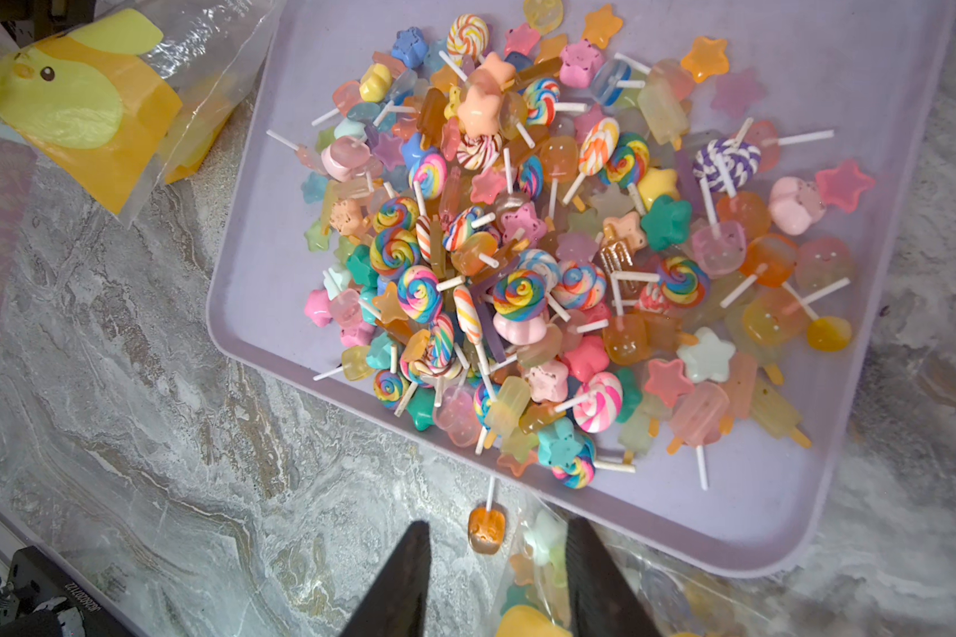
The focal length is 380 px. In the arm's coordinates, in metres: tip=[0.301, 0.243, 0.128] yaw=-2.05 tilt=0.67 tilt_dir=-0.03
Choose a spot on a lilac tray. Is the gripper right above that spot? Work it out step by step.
Lilac tray: at (847, 57)
Spot straight below the gripper: (556, 465)
Gap right in the image: about 0.134 m
Gap up in the image: about 0.174 m
Image right, in the arm's axes = (cos(yaw), sin(yaw)) = (cos(-2.05), sin(-2.05)) = (-0.461, -0.887)
Image up, in the arm's axes = (-sin(yaw), cos(yaw)) = (0.887, -0.461)
Move = gap right * image right + gap up * image up = 0.134 * (-0.461, -0.887) + 0.174 * (0.887, -0.461) = (0.093, -0.199) m
New position = tip + move = (0.301, 0.243) + (0.093, -0.199) = (0.394, 0.044) m
Length of the move = sqrt(0.093^2 + (-0.199)^2) = 0.220 m
Lined up (within 0.02 m)? 0.220 >= 0.02, so no
